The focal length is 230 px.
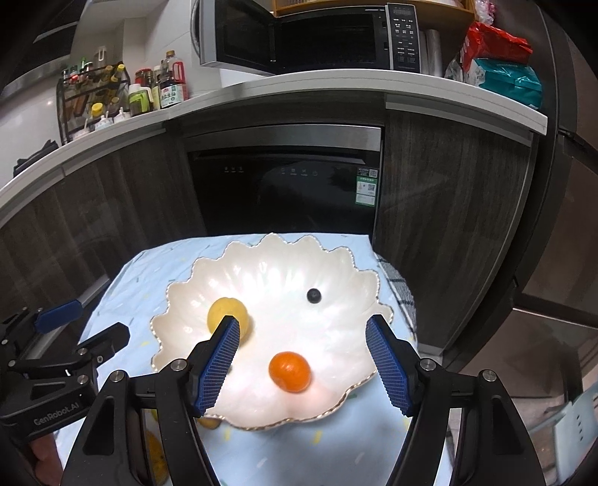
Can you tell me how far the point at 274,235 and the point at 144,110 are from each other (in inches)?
30.65

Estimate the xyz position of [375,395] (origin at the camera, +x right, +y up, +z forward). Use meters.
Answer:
(0.080, -0.151, 0.210)

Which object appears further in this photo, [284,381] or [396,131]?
[396,131]

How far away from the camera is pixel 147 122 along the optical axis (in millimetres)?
462

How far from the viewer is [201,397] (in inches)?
2.50

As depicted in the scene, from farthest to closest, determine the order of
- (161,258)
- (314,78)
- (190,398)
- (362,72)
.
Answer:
1. (161,258)
2. (314,78)
3. (362,72)
4. (190,398)

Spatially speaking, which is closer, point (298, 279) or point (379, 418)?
point (379, 418)

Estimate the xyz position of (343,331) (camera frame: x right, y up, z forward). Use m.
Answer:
(0.051, -0.093, 0.275)

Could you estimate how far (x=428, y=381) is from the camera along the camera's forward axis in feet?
0.21

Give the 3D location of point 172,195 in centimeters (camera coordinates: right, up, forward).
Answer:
(-43.6, 20.8, 66.3)

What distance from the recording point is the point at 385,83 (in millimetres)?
291

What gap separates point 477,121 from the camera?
26.7 centimetres

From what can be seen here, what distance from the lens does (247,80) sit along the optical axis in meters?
0.61

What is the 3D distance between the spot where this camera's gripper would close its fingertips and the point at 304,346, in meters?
0.16

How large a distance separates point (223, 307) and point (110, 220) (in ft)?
1.71

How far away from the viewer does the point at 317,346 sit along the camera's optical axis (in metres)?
0.27

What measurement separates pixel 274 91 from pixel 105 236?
577mm

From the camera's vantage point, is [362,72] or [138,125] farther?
[138,125]

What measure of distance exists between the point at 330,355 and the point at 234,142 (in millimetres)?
539

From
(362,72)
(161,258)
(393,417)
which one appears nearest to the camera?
(393,417)

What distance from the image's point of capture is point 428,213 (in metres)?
0.43

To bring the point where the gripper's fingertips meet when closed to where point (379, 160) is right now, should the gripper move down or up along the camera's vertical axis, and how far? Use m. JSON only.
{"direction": "up", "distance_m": 0.231}

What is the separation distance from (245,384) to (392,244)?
431 mm

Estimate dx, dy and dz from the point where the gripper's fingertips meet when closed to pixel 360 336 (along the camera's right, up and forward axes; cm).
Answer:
(6.6, -5.5, 12.1)

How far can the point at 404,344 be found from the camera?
0.09 metres

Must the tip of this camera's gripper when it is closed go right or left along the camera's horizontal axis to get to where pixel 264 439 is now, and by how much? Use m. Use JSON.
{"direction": "left", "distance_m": 0.040}

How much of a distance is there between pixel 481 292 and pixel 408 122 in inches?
17.39
